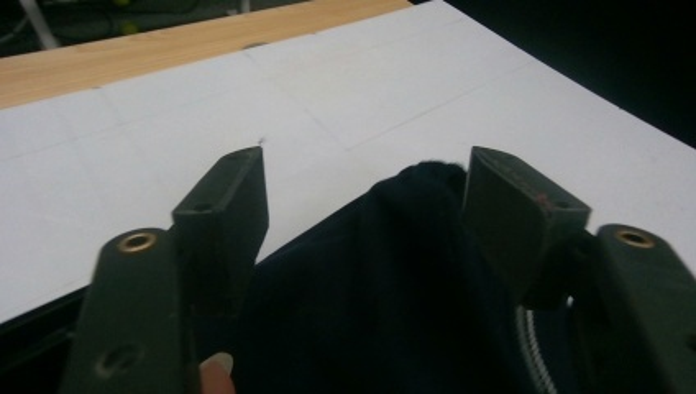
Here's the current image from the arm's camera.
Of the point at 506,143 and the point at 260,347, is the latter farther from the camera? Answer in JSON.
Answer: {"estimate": false}
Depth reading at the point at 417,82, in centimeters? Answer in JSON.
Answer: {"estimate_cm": 33.7}
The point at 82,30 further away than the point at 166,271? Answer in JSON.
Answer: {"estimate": true}
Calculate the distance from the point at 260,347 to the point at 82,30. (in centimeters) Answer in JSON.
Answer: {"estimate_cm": 179.0}
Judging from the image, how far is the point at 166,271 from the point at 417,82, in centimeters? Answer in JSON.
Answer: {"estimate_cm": 31.4}
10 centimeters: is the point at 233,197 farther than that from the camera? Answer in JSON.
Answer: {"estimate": false}
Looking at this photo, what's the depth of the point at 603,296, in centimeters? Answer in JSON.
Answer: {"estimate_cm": 6.3}
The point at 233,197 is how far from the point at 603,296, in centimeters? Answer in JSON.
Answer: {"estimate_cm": 7.6}
